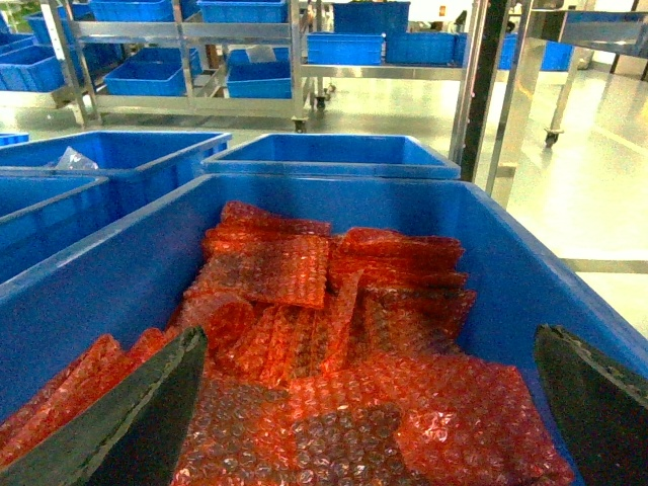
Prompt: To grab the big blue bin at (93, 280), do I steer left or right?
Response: left

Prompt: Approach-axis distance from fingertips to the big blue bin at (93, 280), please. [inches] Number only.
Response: 6.4

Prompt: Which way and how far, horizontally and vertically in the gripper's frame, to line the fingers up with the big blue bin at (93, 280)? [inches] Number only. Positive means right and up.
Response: [-7.2, -3.7]

